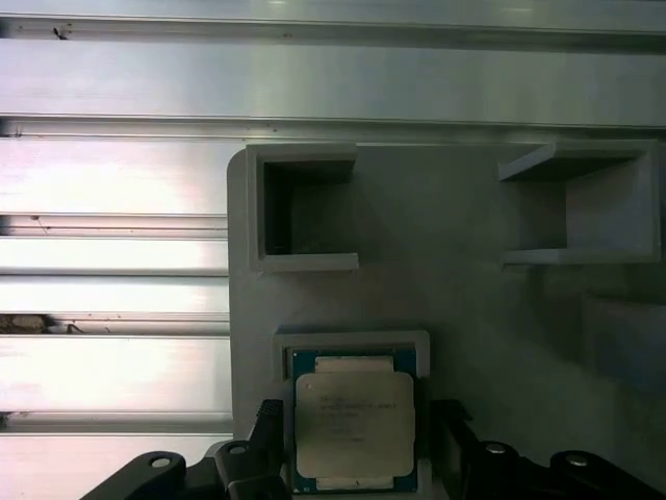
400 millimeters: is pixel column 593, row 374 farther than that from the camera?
no
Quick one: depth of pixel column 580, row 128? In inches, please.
Maybe 6.7 inches.
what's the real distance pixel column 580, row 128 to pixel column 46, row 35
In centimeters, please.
Best guess: 22.4 centimeters.
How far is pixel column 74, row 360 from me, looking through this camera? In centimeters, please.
Its depth is about 16.7 centimeters.
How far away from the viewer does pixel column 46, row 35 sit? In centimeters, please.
Its depth is about 16.7 centimeters.
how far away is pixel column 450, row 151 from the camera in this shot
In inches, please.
The camera is 6.4 inches from pixel column 450, row 151.
